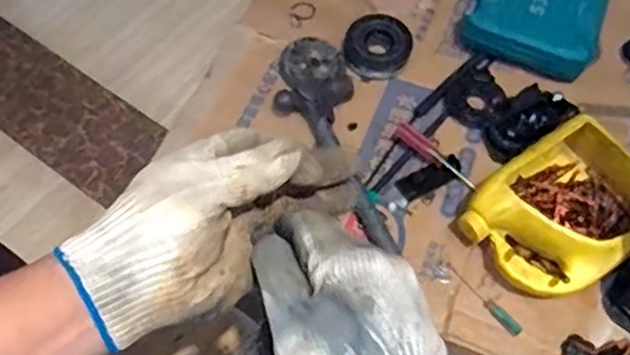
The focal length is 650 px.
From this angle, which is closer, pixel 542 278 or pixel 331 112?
pixel 542 278

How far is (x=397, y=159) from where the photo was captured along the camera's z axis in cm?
94.5

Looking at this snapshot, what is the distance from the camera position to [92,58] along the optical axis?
1045 millimetres

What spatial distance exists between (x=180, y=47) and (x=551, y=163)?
0.603 m

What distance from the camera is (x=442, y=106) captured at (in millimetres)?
998

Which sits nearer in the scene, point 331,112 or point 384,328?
point 384,328

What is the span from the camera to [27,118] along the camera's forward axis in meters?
0.975

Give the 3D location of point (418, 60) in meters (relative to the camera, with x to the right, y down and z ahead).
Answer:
(0.166, -0.189, 1.050)

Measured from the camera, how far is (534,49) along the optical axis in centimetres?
99.0

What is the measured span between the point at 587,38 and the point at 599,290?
40.7 cm

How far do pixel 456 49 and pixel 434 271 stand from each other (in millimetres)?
402

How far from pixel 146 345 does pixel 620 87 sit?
809 mm

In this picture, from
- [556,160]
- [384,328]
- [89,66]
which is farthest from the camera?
[89,66]

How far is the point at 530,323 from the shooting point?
826 millimetres

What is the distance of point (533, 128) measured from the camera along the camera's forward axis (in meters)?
0.916

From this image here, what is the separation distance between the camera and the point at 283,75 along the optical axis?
1012mm

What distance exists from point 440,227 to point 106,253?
0.636 meters

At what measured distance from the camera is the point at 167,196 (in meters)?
0.324

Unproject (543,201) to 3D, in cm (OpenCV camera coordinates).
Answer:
(31.1, 3.3, 88.5)

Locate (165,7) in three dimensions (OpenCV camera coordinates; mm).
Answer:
(-258, -294, 1123)

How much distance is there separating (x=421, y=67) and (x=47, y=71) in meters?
0.588

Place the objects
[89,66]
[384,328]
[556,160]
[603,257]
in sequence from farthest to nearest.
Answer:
1. [89,66]
2. [556,160]
3. [603,257]
4. [384,328]
